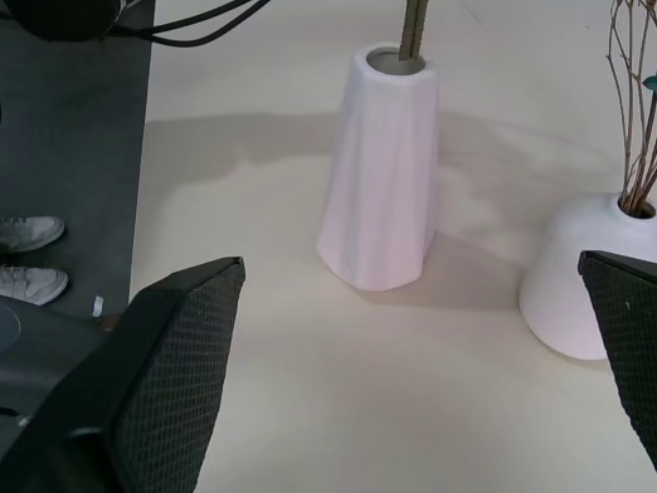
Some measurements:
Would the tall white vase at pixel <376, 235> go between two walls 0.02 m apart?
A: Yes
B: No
B: No
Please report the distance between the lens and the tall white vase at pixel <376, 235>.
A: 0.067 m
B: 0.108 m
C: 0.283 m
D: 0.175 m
C: 0.283 m
